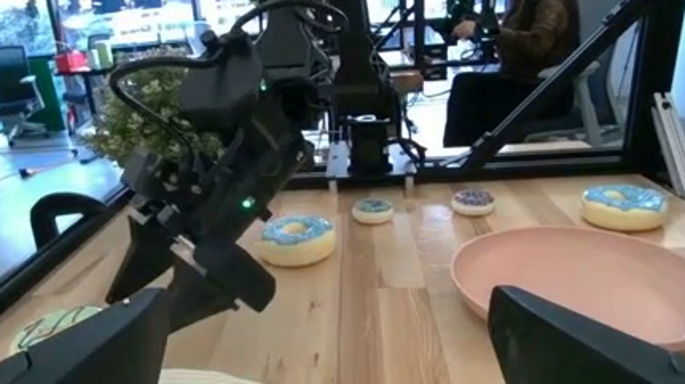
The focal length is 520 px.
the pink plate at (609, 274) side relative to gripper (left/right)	right
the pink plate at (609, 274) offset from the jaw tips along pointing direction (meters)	0.303
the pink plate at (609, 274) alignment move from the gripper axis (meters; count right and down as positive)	(0.266, 0.135)
